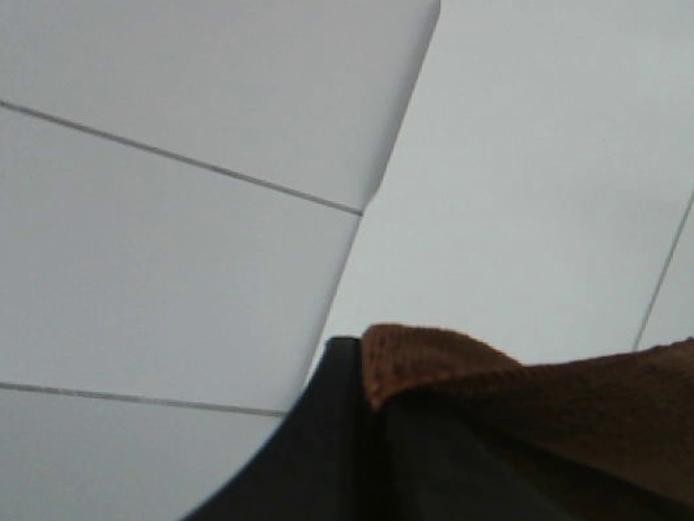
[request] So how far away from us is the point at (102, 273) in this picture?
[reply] 913 mm.
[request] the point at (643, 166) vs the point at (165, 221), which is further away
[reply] The point at (165, 221).
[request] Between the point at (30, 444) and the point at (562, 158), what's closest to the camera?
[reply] The point at (562, 158).
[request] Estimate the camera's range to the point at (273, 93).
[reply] 944 mm.
